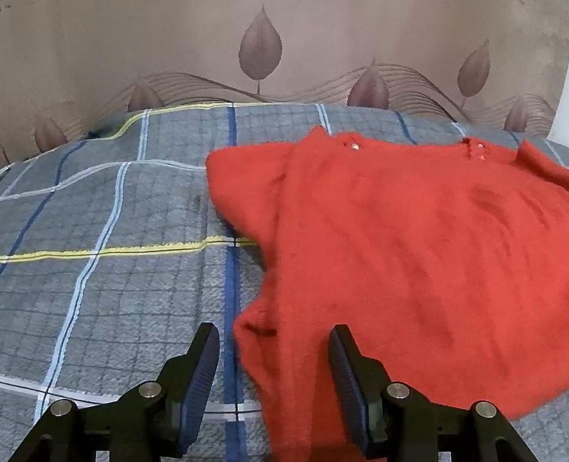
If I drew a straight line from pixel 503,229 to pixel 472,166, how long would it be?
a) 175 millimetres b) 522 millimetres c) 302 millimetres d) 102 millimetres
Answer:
d
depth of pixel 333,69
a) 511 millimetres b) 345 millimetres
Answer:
b
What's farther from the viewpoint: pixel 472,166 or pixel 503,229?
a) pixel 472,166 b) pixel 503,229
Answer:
a
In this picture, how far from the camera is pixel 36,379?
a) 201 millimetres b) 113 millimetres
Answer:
b
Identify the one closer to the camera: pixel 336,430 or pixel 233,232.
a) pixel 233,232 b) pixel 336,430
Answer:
b
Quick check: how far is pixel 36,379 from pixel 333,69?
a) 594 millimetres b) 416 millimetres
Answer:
b
